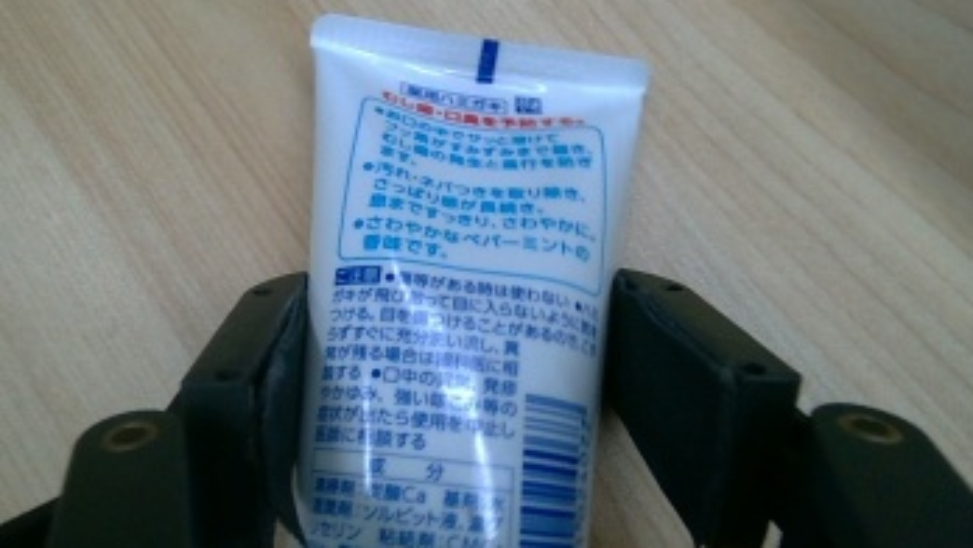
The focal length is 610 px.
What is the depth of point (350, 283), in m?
0.081
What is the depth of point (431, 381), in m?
0.077
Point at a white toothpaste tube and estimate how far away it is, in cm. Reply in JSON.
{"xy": [476, 127], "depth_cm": 8.8}
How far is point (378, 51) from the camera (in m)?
0.091
